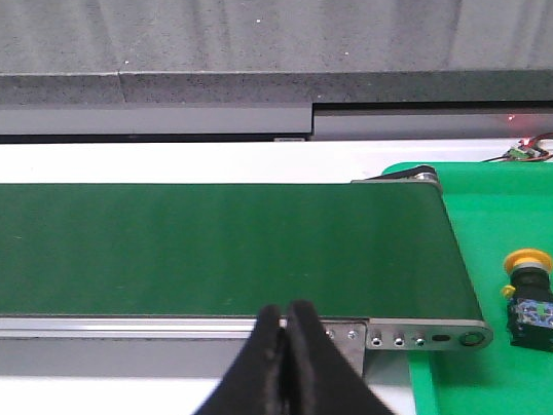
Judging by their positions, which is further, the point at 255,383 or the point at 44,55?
the point at 44,55

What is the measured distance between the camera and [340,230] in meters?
0.401

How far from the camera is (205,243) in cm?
39.4

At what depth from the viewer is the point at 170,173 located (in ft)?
1.931

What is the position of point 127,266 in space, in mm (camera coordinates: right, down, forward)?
(-110, 44, 378)

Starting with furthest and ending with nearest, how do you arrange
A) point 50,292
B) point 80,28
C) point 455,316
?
point 80,28 → point 50,292 → point 455,316

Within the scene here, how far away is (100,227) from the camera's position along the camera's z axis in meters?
0.412

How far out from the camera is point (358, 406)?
2.88 inches

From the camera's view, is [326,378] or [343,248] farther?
[343,248]

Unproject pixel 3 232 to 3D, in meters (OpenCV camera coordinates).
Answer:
(-0.219, 0.020, 0.411)

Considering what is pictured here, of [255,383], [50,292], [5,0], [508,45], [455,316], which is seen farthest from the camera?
[5,0]

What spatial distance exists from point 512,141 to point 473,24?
0.168 metres

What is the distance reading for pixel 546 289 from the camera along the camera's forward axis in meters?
0.396

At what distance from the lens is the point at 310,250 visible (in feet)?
1.266

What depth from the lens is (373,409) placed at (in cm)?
7.2

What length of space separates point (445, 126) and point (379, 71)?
122mm

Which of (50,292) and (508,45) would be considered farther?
(508,45)

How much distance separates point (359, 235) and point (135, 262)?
0.566 ft

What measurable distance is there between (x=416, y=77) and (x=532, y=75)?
0.125m

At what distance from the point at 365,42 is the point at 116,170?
33.8 cm

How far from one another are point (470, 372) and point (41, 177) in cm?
49.1

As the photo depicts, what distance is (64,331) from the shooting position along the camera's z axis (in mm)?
353

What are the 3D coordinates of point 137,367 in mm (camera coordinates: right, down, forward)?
(-107, 123, 394)
